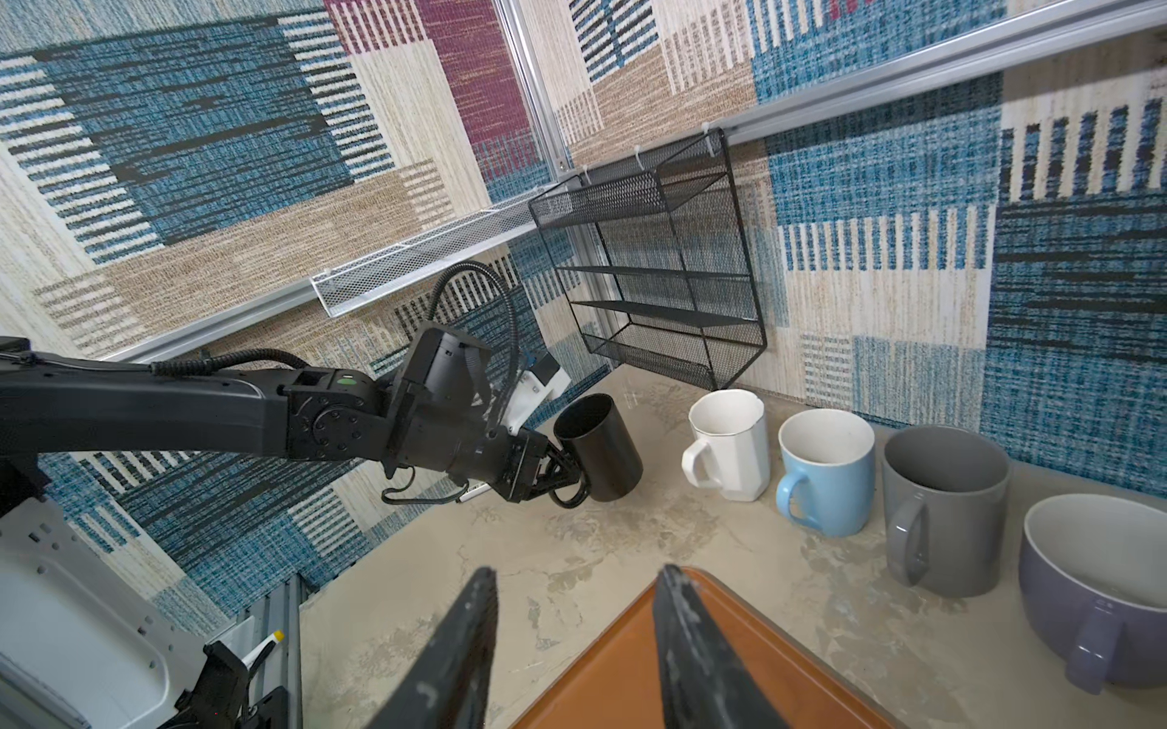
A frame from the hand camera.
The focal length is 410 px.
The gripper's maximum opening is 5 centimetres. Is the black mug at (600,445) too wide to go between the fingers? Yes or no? Yes
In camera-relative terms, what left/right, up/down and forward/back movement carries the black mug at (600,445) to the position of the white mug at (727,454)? 14.1 centimetres right, then 0.8 centimetres down, then 1.0 centimetres back
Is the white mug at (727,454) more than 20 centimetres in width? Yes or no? No
